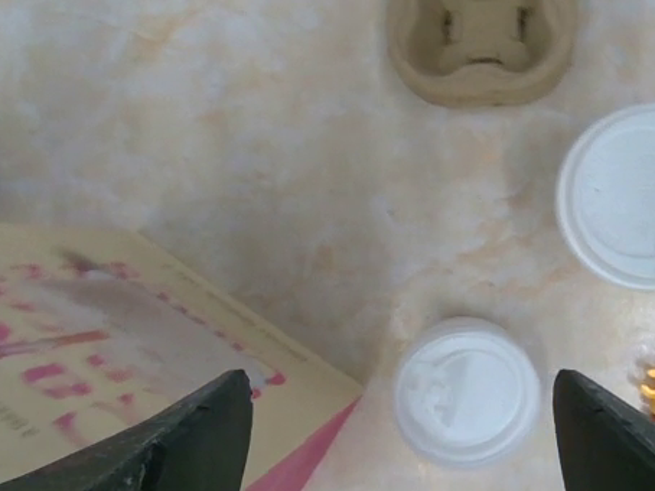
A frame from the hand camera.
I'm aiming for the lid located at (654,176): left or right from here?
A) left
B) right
B
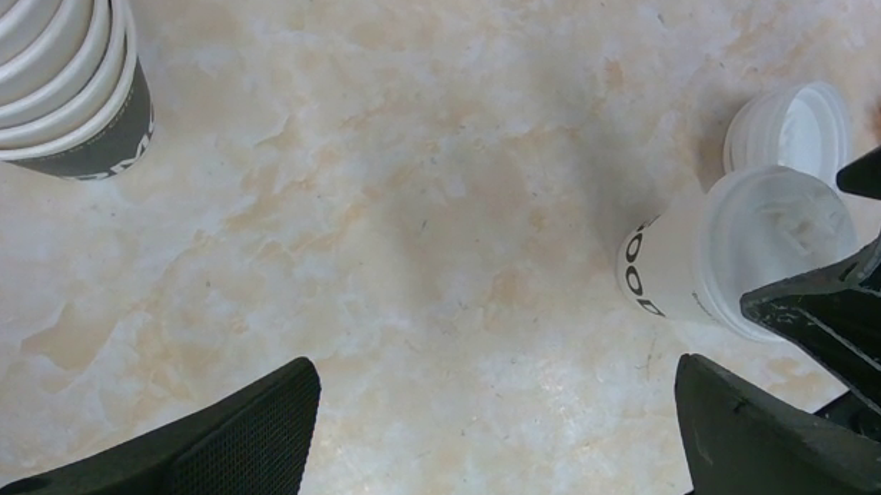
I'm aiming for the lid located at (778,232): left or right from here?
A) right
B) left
A
